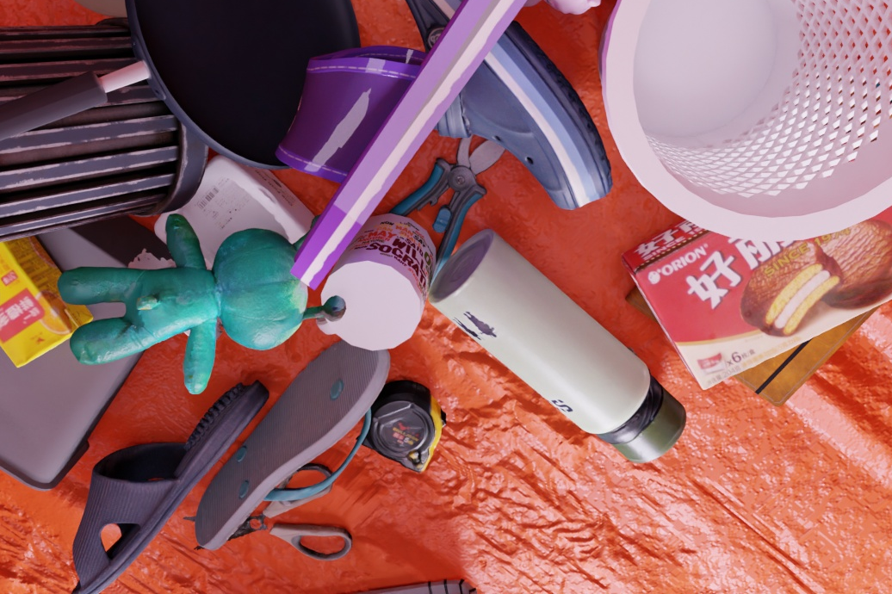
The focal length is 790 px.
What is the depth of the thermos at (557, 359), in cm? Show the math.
Edges: (449, 257), (672, 447)
Actual span across the line of sight: about 23.8 cm
Apparent span = sqrt((672 - 449)^2 + (447 - 257)^2) = 293 px
Distance from the camera = focal length * actual span / apparent span = 790 * 23.8 / 293 = 64.2 cm
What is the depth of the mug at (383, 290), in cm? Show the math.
Edges: (408, 217), (353, 345)
Actual span across the line of sight: about 11.0 cm
Apparent span = sqrt((408 - 353)^2 + (345 - 217)^2) = 139 px
Distance from the camera = focal length * actual span / apparent span = 790 * 11.0 / 139 = 62.5 cm
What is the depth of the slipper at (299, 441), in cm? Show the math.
Edges: (368, 350), (203, 548)
Actual span across the line of sight: about 22.8 cm
Apparent span = sqrt((368 - 203)^2 + (548 - 350)^2) = 258 px
Distance from the camera = focal length * actual span / apparent span = 790 * 22.8 / 258 = 69.8 cm
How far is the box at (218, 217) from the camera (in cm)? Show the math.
Edges: (128, 265), (312, 214)
Actual span across the line of sight: about 14.8 cm
Apparent span = sqrt((312 - 128)^2 + (265 - 214)^2) = 191 px
Distance from the camera = focal length * actual span / apparent span = 790 * 14.8 / 191 = 61.2 cm
